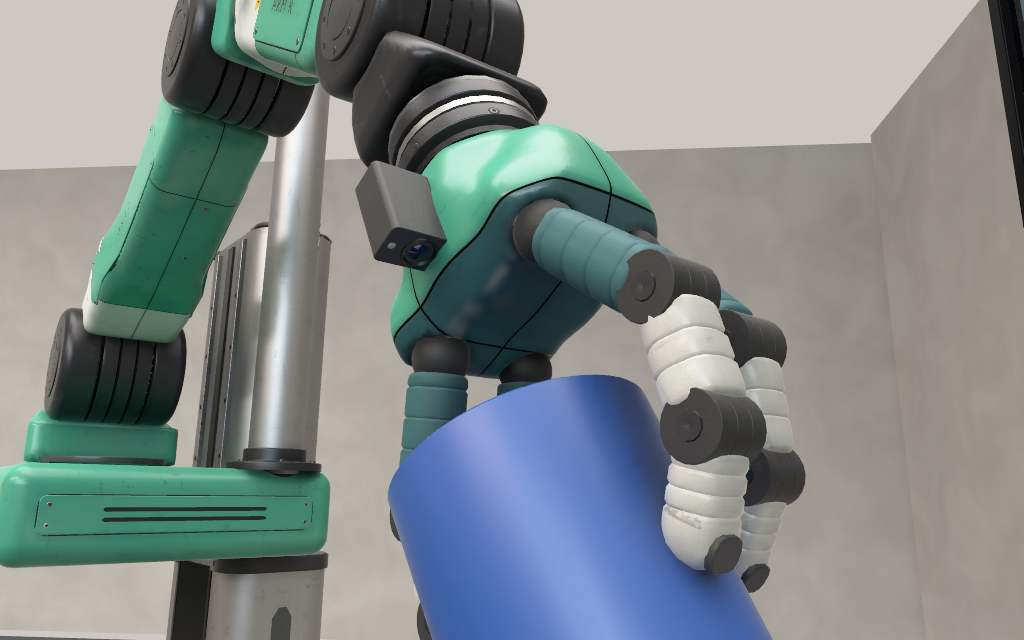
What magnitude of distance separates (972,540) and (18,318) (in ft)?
18.690

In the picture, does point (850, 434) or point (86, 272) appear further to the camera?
point (86, 272)

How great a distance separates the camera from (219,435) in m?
0.820

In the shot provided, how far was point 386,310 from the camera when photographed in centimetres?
465.5

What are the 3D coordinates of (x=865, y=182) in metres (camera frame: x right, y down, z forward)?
(2.197, -0.854, 4.565)

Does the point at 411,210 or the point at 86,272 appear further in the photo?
the point at 86,272

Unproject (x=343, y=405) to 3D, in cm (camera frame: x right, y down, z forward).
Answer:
(-104.1, 52.8, 453.8)

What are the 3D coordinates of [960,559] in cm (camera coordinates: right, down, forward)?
(214.0, 114.3, 350.5)

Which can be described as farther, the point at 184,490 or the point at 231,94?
the point at 184,490

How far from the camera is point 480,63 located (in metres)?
0.277

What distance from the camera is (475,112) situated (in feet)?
0.829

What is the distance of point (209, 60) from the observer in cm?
51.6

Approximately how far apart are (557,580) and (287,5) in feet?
1.160

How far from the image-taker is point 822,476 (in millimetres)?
4188

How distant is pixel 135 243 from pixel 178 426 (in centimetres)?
440.2

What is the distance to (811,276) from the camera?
4.459 metres

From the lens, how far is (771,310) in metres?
4.434

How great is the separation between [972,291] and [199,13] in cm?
369.5

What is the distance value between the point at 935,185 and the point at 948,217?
0.721 ft

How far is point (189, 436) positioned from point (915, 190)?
4.454 metres

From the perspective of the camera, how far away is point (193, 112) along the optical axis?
0.570 m

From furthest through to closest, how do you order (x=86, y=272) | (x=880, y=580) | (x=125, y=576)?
(x=86, y=272), (x=125, y=576), (x=880, y=580)

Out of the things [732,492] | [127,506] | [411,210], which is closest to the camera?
[732,492]
